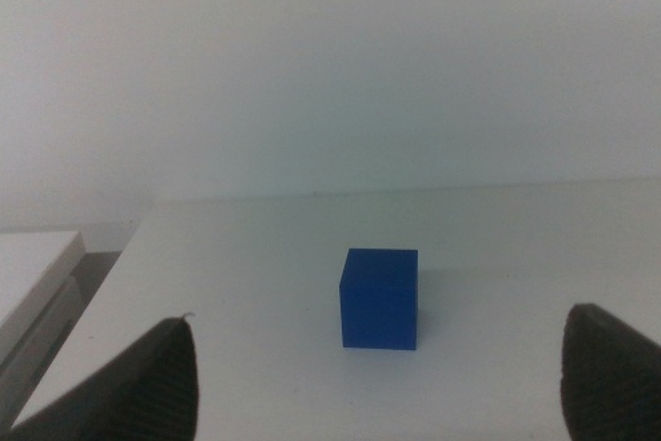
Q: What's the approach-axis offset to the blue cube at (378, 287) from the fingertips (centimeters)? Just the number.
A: 24.5
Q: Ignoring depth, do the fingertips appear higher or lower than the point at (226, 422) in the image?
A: higher
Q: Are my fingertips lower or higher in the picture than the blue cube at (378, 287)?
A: lower
